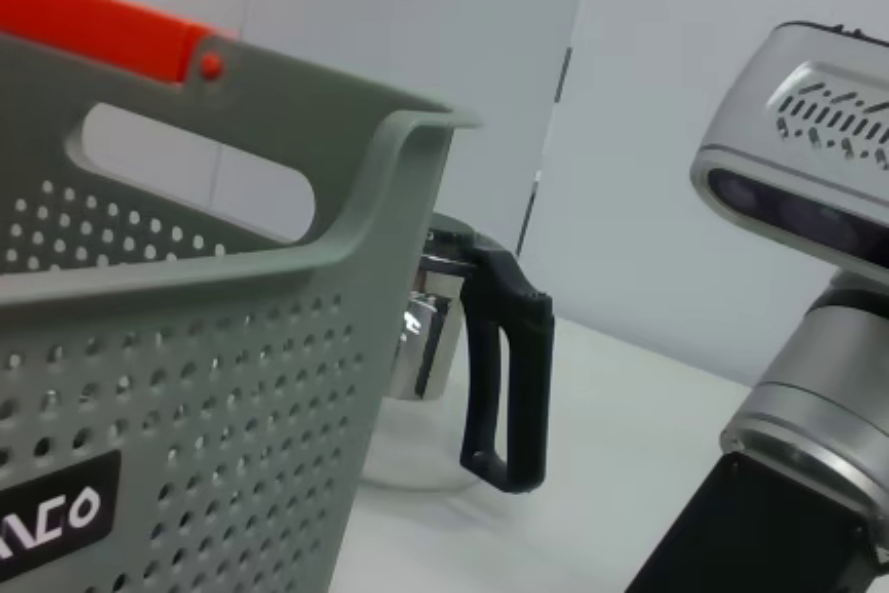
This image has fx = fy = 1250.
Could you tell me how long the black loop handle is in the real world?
11.0 cm.
